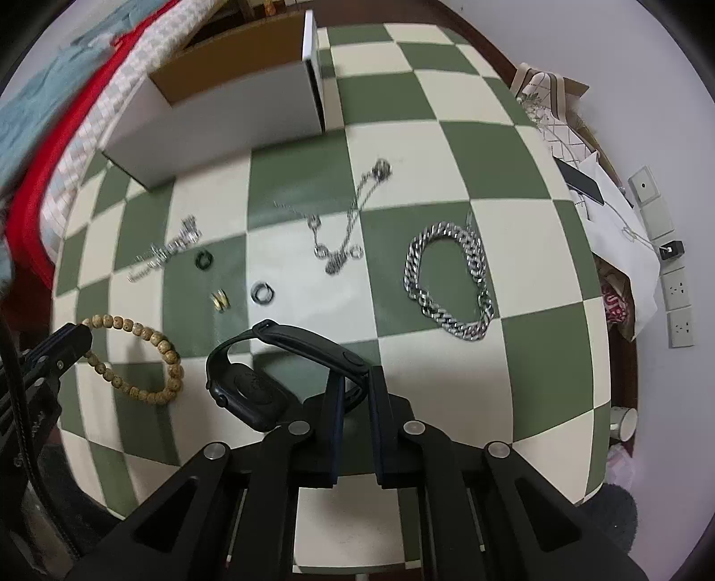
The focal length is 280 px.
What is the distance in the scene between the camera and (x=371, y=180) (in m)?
0.178

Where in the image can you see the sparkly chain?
(166, 255)

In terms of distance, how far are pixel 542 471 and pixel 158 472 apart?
290 mm

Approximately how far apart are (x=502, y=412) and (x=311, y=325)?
0.131 m

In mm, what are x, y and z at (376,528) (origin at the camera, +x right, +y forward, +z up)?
(14, 134, -146)

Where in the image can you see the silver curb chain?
[447,277]

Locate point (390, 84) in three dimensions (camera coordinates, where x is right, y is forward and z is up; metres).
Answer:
(0.033, 0.198, 0.208)

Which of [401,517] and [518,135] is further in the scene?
[518,135]

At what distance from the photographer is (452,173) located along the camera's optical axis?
0.175 meters

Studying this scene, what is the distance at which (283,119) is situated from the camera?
0.552 feet

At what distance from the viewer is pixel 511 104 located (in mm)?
188

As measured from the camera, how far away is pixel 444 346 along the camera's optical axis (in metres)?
0.155

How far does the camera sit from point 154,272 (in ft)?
0.583

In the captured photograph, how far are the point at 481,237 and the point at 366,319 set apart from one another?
94 mm

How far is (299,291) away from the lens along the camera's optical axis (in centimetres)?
16.6

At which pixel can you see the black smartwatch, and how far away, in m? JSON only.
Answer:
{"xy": [250, 389], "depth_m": 0.123}

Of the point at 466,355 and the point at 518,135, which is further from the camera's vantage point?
the point at 518,135

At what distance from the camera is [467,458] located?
0.212ft

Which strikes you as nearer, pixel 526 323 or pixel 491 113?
pixel 526 323

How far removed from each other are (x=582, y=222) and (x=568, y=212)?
0.358m
